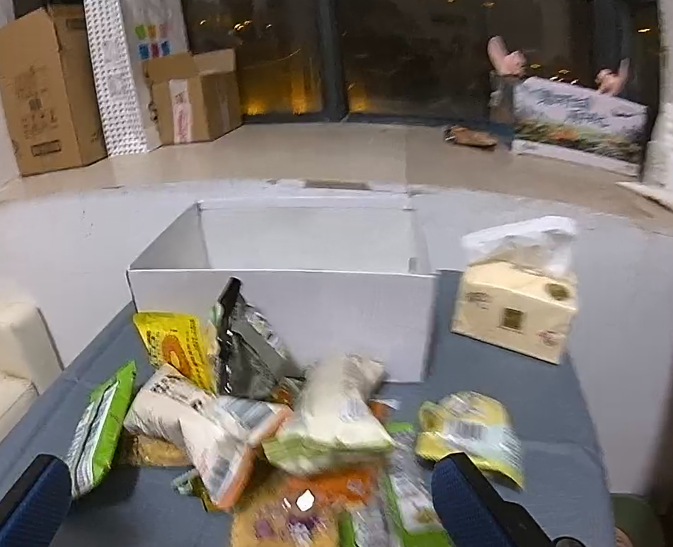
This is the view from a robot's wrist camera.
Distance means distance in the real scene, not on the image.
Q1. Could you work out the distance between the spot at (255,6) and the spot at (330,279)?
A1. About 36.9 in.

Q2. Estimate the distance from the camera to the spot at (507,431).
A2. Maybe 11.1 in.

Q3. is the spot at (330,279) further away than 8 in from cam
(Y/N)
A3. Y

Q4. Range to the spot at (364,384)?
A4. It's about 13.8 in away.

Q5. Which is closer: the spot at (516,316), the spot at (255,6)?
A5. The spot at (516,316) is closest.

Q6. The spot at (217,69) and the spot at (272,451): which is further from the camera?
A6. The spot at (217,69), I'd say.

